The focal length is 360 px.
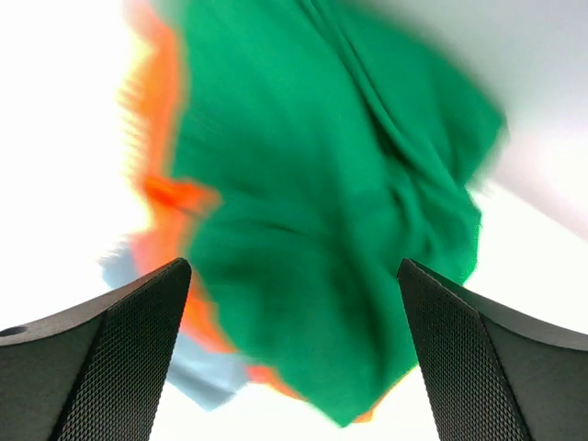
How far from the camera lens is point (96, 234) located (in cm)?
37.0

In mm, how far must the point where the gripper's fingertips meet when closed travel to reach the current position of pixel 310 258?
79

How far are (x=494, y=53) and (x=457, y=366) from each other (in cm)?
19.6

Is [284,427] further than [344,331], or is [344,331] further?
[284,427]

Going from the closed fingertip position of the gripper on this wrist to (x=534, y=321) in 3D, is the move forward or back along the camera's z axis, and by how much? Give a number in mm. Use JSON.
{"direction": "back", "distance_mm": 64}

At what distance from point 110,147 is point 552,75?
15.83 inches

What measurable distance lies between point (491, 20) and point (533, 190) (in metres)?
0.15

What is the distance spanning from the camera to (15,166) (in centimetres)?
37.9

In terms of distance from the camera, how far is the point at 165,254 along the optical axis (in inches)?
9.97

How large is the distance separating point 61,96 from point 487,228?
17.26 inches

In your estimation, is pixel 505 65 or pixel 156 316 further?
pixel 505 65

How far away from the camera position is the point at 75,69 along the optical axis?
0.35 m

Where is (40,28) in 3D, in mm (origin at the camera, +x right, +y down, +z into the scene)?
(-230, -174, 317)

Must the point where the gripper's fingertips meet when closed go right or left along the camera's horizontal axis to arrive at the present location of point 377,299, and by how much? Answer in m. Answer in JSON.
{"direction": "right", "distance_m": 0.048}

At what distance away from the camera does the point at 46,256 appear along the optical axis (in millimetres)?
445

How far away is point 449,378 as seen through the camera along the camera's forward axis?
101mm

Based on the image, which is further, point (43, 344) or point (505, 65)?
point (505, 65)

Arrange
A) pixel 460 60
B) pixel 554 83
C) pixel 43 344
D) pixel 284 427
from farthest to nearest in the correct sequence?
pixel 284 427, pixel 460 60, pixel 554 83, pixel 43 344

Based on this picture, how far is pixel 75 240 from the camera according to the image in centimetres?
34.8

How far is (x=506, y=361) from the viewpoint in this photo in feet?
0.24

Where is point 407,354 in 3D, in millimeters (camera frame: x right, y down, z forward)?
(65, 78, 213)

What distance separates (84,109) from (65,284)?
21.5 cm

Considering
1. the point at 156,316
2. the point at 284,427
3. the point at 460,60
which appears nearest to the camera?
the point at 156,316

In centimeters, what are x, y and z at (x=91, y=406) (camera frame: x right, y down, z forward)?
(-4.7, 4.2, 8.0)

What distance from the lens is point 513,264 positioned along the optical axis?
314mm

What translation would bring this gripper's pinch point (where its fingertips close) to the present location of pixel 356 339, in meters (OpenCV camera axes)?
(0.037, 0.054, 0.068)

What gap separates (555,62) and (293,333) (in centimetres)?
21.4
